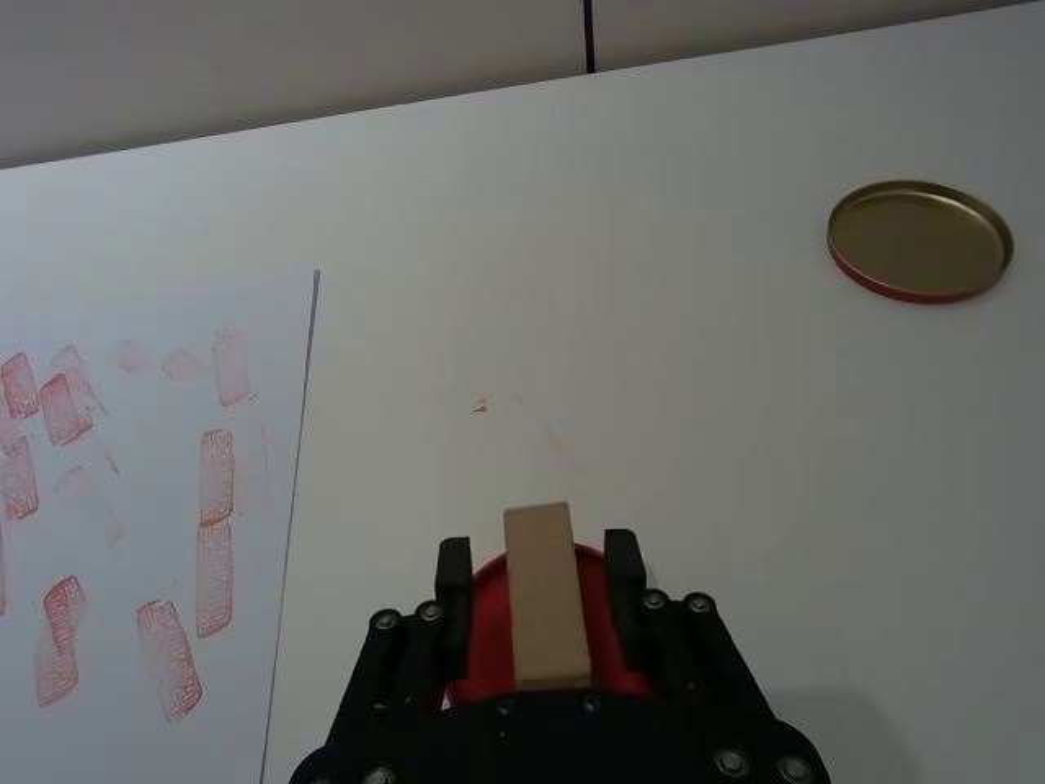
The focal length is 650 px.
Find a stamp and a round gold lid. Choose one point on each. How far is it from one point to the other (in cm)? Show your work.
Stamp: at (547, 613), depth ≈ 15.3 cm
Round gold lid: at (918, 240), depth ≈ 25.9 cm
Gap across the image ≈ 19.2 cm
Depth gap = 25.9 - 15.3 = 10.6 cm
Straight-line distance = sqrt(gap across the image^2 + depth gap^2) = sqrt(19.2^2 + 10.6^2) = 21.9 cm
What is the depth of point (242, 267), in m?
0.302
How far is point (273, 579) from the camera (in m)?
0.221
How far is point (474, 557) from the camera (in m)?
0.216
